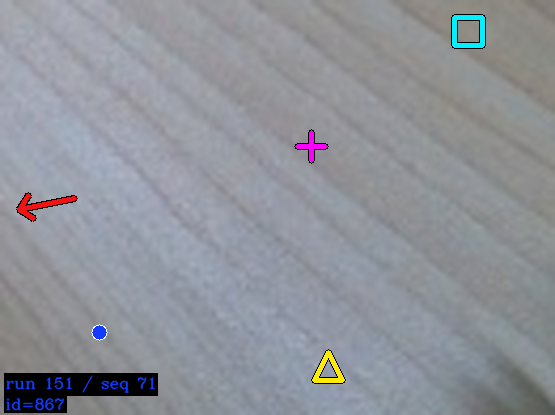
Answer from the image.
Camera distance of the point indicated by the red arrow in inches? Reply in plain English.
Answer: The camera sees the point indicated by the red arrow at a depth of 4.2 inches.
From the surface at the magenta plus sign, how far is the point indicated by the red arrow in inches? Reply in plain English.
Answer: From the surface at the magenta plus sign to the point indicated by the red arrow it is 1.5 inches.
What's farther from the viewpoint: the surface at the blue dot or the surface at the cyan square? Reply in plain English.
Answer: Out of the surface at the blue dot and the surface at the cyan square, the one further from the camera is the surface at the cyan square.
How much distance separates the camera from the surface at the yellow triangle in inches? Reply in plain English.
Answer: The surface at the yellow triangle has a depth from the camera of 4.2 inches.
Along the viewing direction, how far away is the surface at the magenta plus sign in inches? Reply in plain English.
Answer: From the lens, the surface at the magenta plus sign is about 4.7 inches away.
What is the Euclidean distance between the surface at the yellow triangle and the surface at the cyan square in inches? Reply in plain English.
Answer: The direct distance between the surface at the yellow triangle and the surface at the cyan square works out to 2.1 inches.
